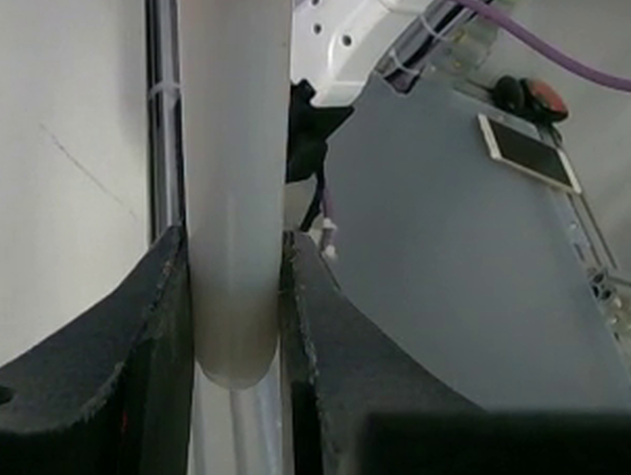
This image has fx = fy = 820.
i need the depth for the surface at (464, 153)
92.6 centimeters.
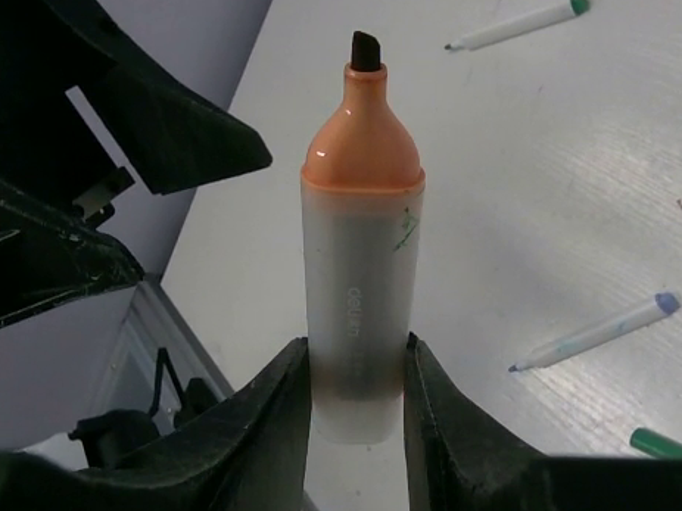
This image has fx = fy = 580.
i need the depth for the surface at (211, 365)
64.9 centimeters.
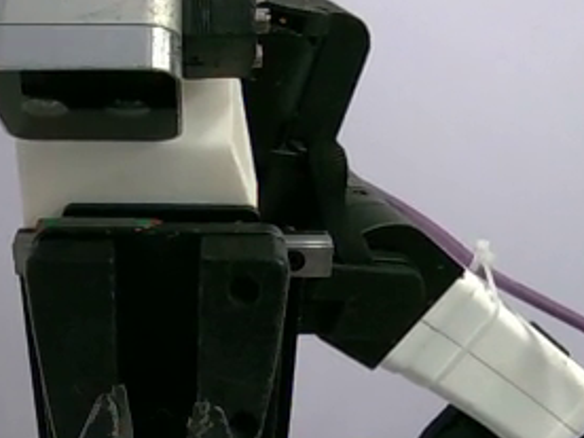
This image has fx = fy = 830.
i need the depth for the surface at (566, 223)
82.4 centimeters.
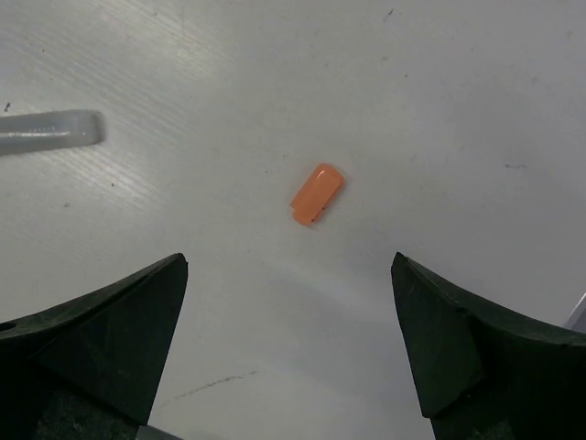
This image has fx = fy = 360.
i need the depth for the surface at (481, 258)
29.2 centimeters.
